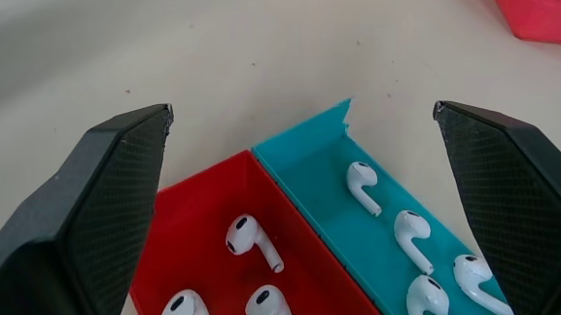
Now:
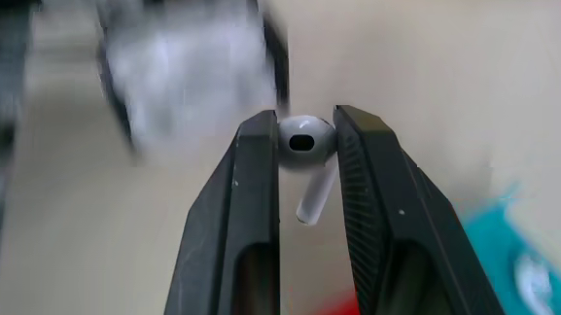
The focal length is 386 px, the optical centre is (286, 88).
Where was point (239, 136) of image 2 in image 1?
on the gripper
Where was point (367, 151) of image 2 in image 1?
on the gripper
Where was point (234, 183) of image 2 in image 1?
on the gripper
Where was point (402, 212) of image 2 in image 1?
on the gripper
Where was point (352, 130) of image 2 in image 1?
on the gripper
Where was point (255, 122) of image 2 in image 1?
on the gripper
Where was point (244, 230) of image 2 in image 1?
on the gripper
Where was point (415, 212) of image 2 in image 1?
on the gripper
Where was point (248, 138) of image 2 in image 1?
on the gripper
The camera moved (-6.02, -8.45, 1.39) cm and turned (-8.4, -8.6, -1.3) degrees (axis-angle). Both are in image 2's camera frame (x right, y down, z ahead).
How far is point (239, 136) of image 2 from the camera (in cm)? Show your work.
Match in image 1: it moves with the camera, so can't triangulate
Estimated depth ≈ 7.9 cm
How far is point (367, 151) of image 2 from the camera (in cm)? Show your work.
Match in image 1: it moves with the camera, so can't triangulate
Estimated depth ≈ 7.3 cm
